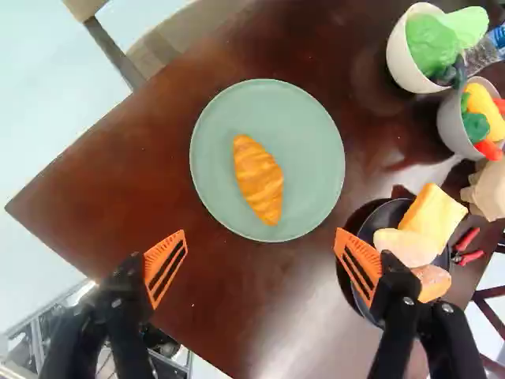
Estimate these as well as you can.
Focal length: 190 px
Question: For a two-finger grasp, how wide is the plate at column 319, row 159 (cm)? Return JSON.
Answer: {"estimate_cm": 25.6}

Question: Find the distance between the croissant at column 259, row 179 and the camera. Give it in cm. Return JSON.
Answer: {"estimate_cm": 26.4}

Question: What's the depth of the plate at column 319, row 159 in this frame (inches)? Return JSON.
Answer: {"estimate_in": 12.9}

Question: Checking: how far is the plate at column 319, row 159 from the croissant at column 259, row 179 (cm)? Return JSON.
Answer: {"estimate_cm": 13.1}

